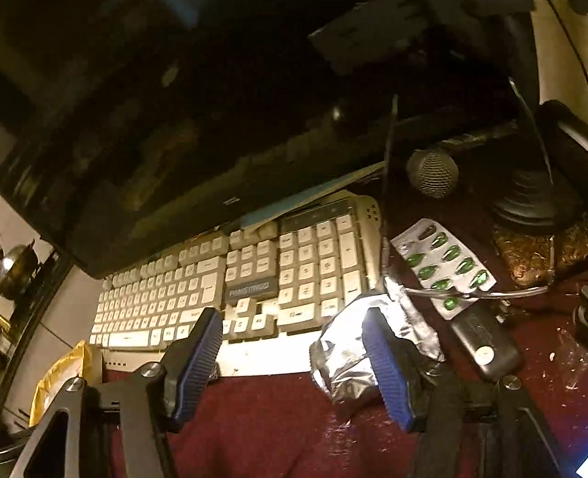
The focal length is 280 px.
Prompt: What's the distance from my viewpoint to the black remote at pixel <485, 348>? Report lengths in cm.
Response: 13.3 cm

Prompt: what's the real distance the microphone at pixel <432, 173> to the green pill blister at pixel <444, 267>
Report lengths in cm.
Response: 9.2 cm

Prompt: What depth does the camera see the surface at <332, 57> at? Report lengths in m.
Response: 0.119 m

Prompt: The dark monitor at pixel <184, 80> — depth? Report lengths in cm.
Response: 20.6 cm

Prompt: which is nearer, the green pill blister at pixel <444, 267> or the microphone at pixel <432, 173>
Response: the green pill blister

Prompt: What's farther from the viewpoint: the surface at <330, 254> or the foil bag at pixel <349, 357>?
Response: the surface at <330, 254>

